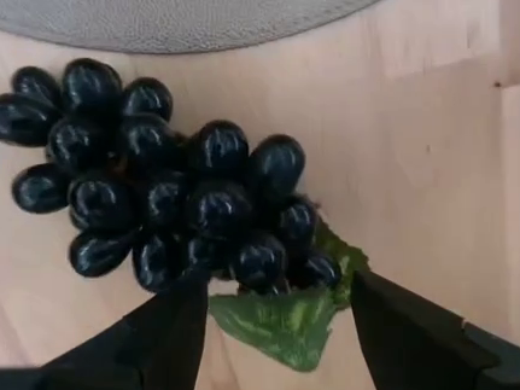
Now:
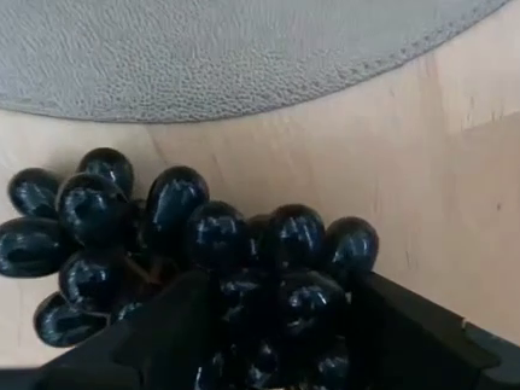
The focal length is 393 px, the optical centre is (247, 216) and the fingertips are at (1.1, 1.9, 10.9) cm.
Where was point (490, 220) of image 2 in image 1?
[420, 162]
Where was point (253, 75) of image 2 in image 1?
[221, 16]
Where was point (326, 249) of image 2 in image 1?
[249, 160]
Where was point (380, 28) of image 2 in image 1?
out of view
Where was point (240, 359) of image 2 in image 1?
[180, 245]
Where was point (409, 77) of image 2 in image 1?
[353, 27]
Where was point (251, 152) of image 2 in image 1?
[217, 83]
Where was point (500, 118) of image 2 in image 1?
[429, 69]
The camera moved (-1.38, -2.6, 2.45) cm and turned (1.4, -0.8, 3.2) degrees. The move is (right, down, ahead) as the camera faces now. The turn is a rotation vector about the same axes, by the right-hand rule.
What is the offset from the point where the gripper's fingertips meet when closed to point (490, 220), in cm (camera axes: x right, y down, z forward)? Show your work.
In image 1: (420, 162)
Lens distortion: small
Corrected for the turn = (420, 162) rotated by (-1.4, 0.8, -3.2) degrees = (423, 162)
Disparity in x = 423 - 490 = -67 px
Pixels from centre = 423 - 247 = 176 px
Depth = (focal length * move right - pixels from centre * move ahead) / disparity = (393 * (-1.38) - 176 * 2.45) / (-67) = (-542.34 - 431.2) / (-67) = -973.54 / (-67) = 14.5 cm
Right of the camera = (x - centre x) * depth / focal length = (490 - 247) * 14.5 / 393 = 9.0 cm
Down from the camera = (y - centre y) * depth / focal length = (220 - 216) * 14.5 / 393 = 0.1 cm
Offset = (right, down, depth) - fingertips = (9.0, 0.1, 14.5) - (1.1, 1.9, 10.9) = (7.9, -1.8, 3.6) cm
Between the fingers? no
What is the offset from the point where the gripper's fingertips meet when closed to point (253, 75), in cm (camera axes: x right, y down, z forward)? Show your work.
In image 1: (221, 16)
Lens distortion: small
Corrected for the turn = (221, 16) rotated by (-1.4, 0.8, -3.2) degrees = (216, 30)
Disparity in y = 30 - 75 = -45 px
Pixels from centre = 30 - 216 = -186 px
Depth = (focal length * move down - pixels from centre * move ahead) / disparity = (393 * (-2.6) - (-186) * 2.45) / (-45) = (-1021.8 - (-455.7)) / (-45) = -566.1 / (-45) = 12.6 cm
Right of the camera = (x - centre x) * depth / focal length = (253 - 247) * 12.6 / 393 = 0.2 cm
Down from the camera = (y - centre y) * depth / focal length = (75 - 216) * 12.6 / 393 = -4.5 cm
Offset = (right, down, depth) - fingertips = (0.2, -4.5, 12.6) - (1.1, 1.9, 10.9) = (-0.9, -6.4, 1.7) cm
Between the fingers? no
